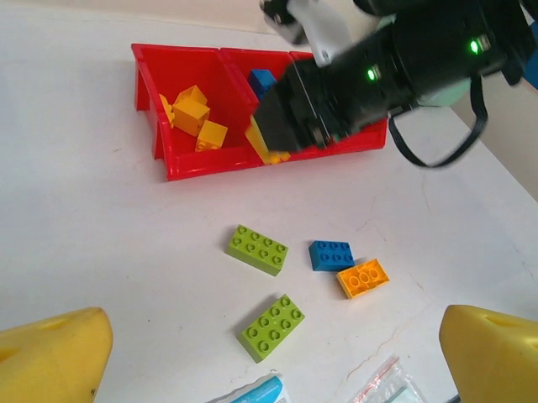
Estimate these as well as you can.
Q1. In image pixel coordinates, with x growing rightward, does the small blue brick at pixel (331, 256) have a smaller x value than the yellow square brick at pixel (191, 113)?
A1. No

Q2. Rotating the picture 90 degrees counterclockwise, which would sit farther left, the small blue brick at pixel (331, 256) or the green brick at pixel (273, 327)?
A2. The small blue brick

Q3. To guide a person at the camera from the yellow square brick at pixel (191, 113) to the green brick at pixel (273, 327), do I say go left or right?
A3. Right

